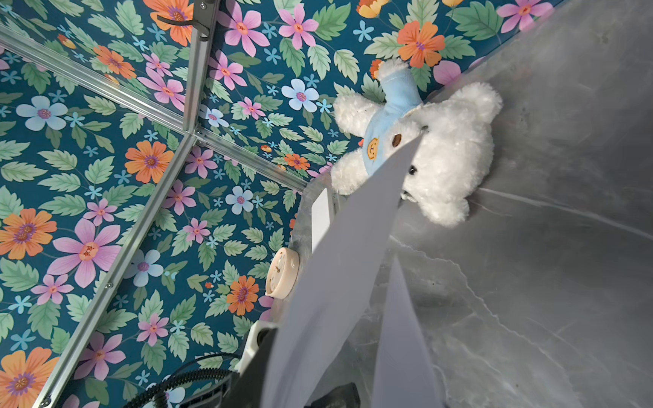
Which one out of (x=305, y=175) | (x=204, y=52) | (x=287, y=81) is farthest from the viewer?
(x=305, y=175)

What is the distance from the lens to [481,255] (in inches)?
10.91

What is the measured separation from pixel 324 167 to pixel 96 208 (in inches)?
23.98

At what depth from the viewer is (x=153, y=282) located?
0.656 m

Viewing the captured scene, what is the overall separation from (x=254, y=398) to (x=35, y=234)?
804 millimetres

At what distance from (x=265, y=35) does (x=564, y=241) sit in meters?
0.516

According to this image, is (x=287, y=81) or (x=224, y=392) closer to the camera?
(x=224, y=392)

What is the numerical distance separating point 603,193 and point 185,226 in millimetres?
818

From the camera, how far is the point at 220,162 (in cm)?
81.8

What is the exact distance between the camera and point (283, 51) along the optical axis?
48.5 centimetres

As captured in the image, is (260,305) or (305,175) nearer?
(260,305)

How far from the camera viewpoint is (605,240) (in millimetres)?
200

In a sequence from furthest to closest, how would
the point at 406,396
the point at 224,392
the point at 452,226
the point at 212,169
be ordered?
the point at 212,169, the point at 452,226, the point at 224,392, the point at 406,396

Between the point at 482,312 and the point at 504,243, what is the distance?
0.069m

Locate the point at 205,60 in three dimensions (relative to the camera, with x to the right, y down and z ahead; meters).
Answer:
(-0.244, -0.270, 0.498)

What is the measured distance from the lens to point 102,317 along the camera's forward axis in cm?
58.3

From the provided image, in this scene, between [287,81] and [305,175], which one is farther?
[305,175]

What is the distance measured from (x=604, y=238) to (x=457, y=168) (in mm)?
122

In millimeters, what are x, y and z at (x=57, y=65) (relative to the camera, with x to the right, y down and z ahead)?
(-676, -324, 619)

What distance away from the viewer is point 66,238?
0.585 metres

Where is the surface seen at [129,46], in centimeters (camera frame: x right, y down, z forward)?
(-43.5, -32.4, 54.5)

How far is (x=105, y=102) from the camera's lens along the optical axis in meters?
0.679

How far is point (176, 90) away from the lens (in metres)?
0.638
